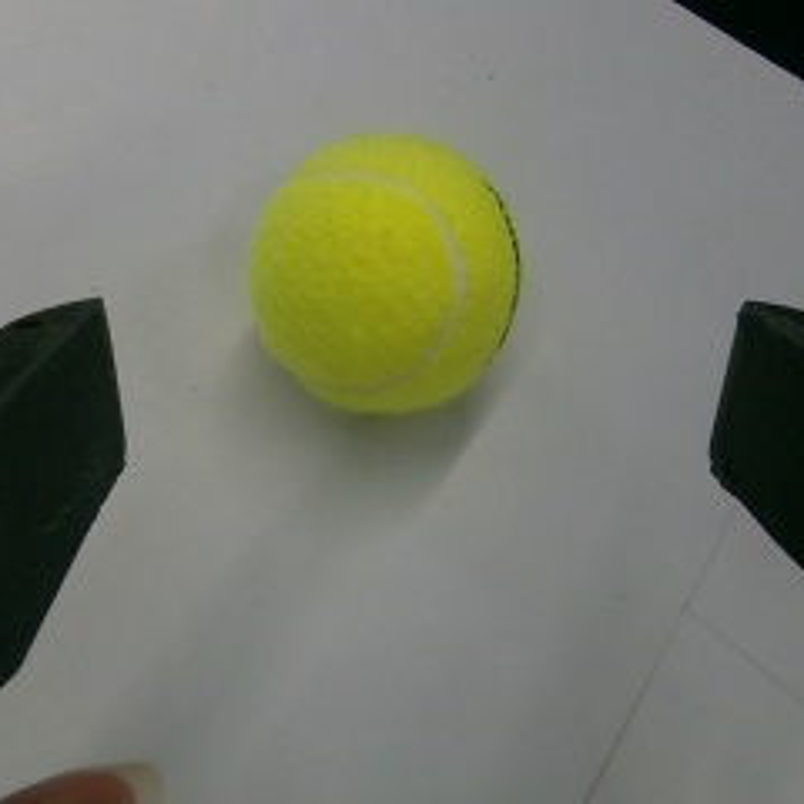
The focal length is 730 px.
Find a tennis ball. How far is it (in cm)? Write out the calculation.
Pixel: (383, 252)
Edge pixels: (383, 135), (383, 410)
Size in pixels = 410 - 135 = 275 px
True size ≈ 6.1 cm
Depth = focal length · true size / size in pixels = 730 · 6.1 / 275 = 16.2 cm
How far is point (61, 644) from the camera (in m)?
0.157
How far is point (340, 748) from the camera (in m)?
0.158
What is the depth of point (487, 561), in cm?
18.5
